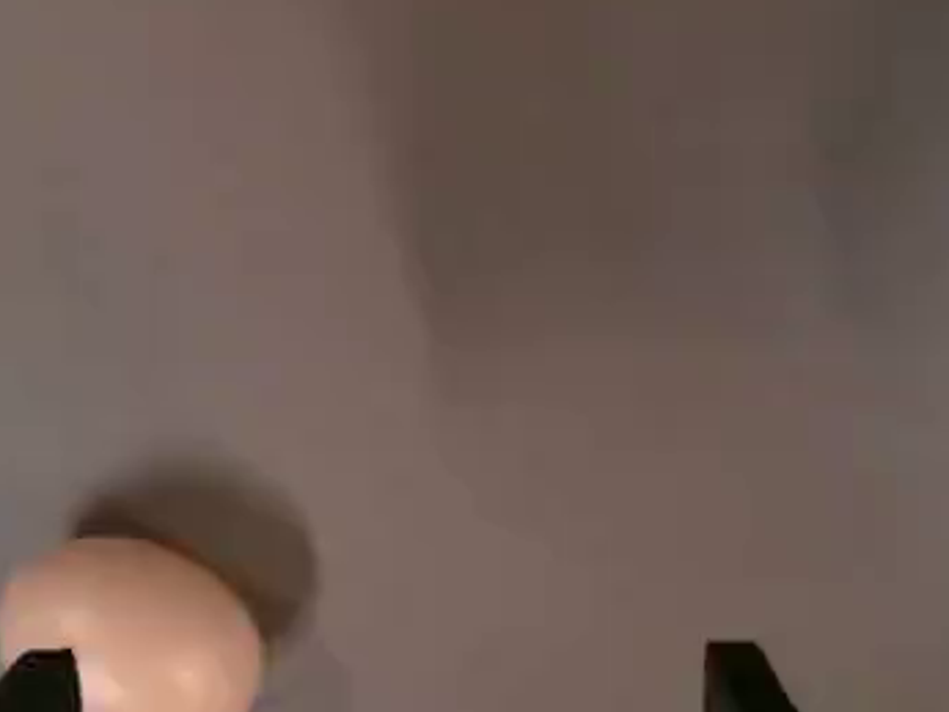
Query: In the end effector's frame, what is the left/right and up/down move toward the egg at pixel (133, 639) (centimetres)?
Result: left: 6.0 and down: 2.8
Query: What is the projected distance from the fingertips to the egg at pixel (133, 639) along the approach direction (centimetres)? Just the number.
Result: 6.3
